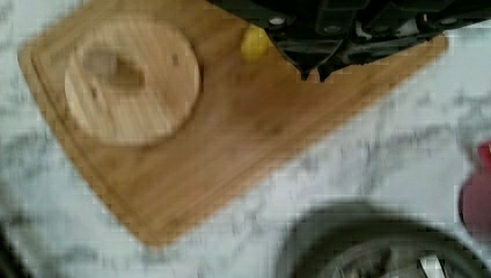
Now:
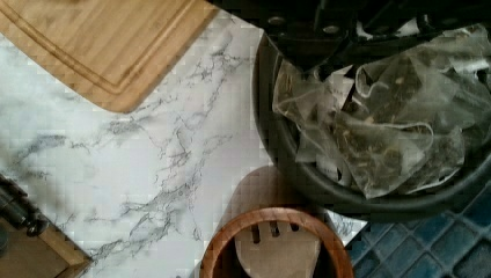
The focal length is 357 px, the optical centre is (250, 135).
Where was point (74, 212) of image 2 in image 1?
out of view
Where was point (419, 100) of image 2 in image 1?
out of view
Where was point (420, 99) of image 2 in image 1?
out of view
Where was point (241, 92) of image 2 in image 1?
[261, 254]
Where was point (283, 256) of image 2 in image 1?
out of view
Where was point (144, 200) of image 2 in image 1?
out of view
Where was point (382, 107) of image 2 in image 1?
out of view
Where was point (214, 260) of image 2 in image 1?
out of view
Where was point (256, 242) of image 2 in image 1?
out of view
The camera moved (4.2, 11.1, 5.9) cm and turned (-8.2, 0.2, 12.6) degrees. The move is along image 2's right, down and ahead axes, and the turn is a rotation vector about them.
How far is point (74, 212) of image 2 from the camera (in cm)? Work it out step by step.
In image 1: out of view, so can't triangulate
Depth ≈ 37.0 cm
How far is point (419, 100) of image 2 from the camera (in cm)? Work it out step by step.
In image 1: out of view, so can't triangulate
Depth ≈ 19.8 cm
